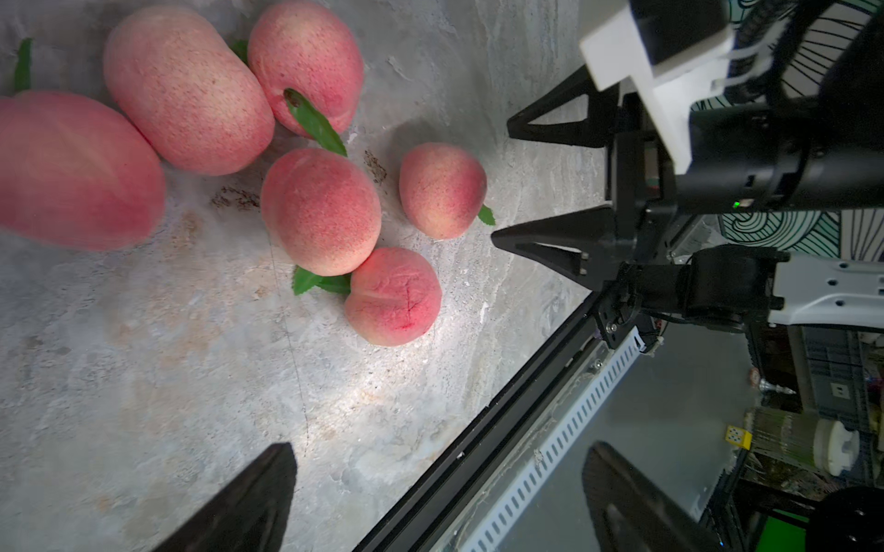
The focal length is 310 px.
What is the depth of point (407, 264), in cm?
22.6
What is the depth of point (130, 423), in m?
0.209
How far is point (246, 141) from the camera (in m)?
0.191
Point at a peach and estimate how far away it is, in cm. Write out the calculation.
Position in the image: (182, 85)
Opposite edges: (140, 131), (233, 52)
Span in pixels = √((233 - 140)² + (131 - 52)²) = 122 px
Actual span ≈ 6.4 cm
Depth = focal length · actual span / span in pixels = 310 · 6.4 / 122 = 16.3 cm
